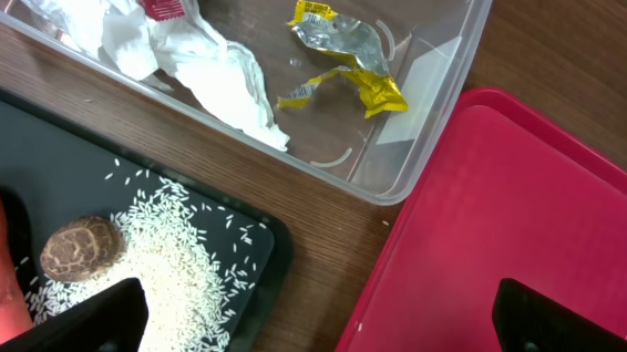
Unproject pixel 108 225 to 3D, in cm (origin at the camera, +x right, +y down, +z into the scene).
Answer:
(-14.8, 3.5, 26.2)

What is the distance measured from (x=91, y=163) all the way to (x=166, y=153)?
53 millimetres

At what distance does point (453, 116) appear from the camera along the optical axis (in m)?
0.328

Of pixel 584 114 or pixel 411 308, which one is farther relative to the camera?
pixel 584 114

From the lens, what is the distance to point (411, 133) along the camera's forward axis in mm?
241

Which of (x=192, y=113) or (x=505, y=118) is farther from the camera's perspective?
(x=505, y=118)

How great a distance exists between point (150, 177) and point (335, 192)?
147 millimetres

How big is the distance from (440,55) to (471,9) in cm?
3.6

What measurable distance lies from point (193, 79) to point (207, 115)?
0.106ft

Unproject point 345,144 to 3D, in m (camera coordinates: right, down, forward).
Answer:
(0.027, -0.027, 0.309)

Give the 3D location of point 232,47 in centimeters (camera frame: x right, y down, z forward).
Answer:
(-6.3, -10.1, 28.0)

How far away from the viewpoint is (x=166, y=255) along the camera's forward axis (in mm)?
274

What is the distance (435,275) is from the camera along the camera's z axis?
0.319m

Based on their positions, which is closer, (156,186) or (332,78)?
(156,186)

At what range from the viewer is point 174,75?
0.857 ft

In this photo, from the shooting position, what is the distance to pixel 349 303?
30.5 centimetres

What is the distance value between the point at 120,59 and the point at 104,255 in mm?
132

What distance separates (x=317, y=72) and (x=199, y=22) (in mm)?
101

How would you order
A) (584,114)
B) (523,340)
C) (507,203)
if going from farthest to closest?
1. (584,114)
2. (507,203)
3. (523,340)

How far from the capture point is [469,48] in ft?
0.751

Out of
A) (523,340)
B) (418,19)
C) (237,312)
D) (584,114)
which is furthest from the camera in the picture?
(584,114)

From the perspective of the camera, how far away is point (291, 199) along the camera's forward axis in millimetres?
300

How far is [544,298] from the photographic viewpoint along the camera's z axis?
78mm
